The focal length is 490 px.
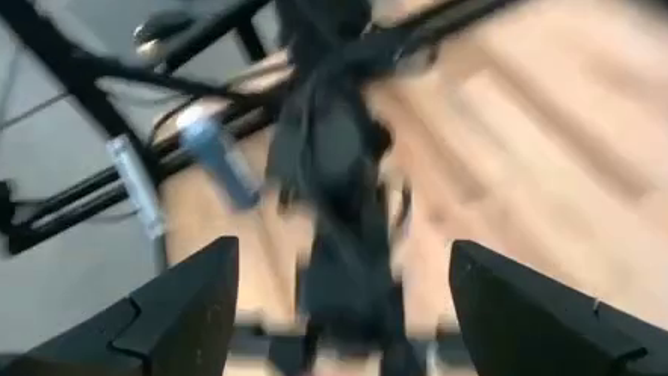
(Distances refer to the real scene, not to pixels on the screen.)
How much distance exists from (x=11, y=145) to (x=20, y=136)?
0.071 metres

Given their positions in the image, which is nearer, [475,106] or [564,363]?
[564,363]

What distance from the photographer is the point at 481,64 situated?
28.04 inches

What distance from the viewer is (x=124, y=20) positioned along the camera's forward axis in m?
1.024

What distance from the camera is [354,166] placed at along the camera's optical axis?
30.2 cm

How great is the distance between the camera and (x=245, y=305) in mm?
573

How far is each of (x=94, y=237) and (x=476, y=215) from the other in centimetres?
179.2

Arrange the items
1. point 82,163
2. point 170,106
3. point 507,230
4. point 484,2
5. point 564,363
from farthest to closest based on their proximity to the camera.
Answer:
point 82,163, point 170,106, point 484,2, point 507,230, point 564,363

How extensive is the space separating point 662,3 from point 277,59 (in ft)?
1.880

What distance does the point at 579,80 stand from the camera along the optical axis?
0.639 metres

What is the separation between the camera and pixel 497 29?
748mm

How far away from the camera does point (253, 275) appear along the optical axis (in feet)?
1.964

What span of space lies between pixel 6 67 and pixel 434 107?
3.797m

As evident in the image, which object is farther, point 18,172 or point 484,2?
point 18,172

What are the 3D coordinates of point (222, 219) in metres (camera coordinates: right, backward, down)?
(-0.155, -0.673, 0.044)

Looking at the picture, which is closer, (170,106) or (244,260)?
(244,260)

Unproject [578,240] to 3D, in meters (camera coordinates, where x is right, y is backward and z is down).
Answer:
(0.243, -0.507, 0.052)

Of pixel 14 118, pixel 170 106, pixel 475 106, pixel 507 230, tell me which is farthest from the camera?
pixel 14 118

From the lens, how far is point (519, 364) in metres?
0.082

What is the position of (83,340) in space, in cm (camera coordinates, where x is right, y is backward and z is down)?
(-3.2, -6.0, 1.9)

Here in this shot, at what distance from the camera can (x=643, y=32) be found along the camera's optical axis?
0.657 m

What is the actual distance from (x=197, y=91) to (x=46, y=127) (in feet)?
8.237

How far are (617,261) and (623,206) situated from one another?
66 millimetres
